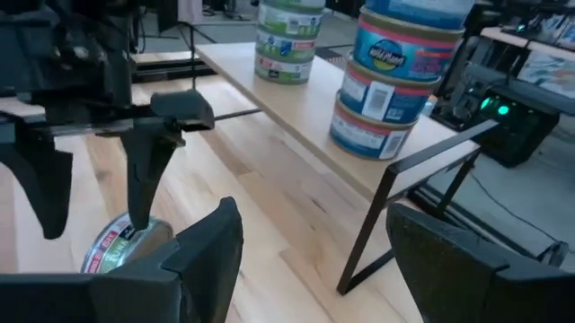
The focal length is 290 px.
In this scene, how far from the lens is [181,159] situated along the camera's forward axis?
0.471 metres

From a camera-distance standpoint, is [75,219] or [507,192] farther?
[507,192]

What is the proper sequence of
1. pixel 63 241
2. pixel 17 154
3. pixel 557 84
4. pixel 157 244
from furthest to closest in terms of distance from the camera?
pixel 557 84 > pixel 63 241 > pixel 157 244 > pixel 17 154

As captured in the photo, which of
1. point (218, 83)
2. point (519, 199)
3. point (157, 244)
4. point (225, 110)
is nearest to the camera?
point (157, 244)

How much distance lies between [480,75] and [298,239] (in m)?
3.149

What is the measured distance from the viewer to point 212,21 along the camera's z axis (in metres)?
3.859

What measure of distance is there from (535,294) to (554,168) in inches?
130.29

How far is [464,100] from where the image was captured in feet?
9.702

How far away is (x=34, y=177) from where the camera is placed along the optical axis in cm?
20.9

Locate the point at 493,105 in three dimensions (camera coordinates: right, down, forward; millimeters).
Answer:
(1853, -544, 2651)

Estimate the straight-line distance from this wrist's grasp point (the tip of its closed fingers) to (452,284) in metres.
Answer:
0.049

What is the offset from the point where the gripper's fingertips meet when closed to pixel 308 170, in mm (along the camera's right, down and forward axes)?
(17, -7, 394)

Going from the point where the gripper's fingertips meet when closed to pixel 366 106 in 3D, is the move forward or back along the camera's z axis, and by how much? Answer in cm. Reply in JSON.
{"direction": "forward", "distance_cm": 14.7}

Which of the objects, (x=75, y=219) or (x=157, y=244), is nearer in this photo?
(x=157, y=244)

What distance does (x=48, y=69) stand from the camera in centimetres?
16.2

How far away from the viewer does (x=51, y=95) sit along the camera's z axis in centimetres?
19.4

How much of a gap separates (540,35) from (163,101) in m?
3.720

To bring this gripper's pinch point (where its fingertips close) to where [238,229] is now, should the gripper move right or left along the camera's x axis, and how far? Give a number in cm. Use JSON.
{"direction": "left", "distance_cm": 2.8}

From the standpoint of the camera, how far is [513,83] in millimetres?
2678

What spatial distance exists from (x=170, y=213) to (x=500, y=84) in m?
3.153

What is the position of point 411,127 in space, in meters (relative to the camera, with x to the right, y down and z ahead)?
(0.111, -0.034, 0.272)

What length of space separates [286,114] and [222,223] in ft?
0.881

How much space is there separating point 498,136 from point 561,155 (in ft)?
2.473

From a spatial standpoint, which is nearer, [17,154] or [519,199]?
[17,154]

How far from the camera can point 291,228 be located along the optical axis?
1.304 feet

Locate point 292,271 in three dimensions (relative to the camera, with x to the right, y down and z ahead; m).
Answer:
(0.000, 0.128, 0.345)

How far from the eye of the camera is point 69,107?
205mm
